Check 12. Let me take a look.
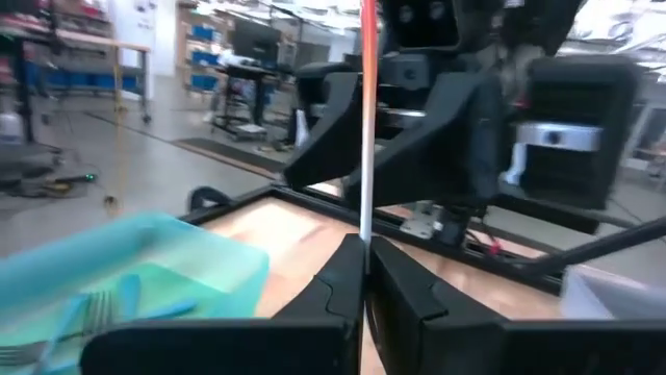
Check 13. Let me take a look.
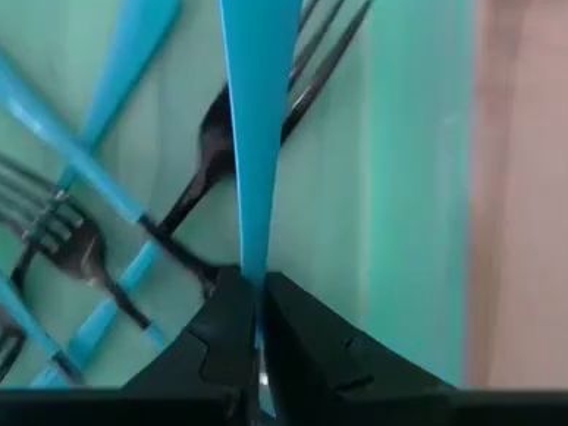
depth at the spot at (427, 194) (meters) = 0.145
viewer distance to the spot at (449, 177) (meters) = 0.144
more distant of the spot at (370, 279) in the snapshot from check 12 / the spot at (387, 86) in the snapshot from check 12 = spot at (387, 86) in the snapshot from check 12
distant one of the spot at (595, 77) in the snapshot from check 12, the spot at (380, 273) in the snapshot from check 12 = spot at (595, 77) in the snapshot from check 12
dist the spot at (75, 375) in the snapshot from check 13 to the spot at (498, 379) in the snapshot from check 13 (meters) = 0.131
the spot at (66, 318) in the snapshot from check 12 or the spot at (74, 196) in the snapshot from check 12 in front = spot at (66, 318) in the snapshot from check 12
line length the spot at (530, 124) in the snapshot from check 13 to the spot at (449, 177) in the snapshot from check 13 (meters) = 0.025
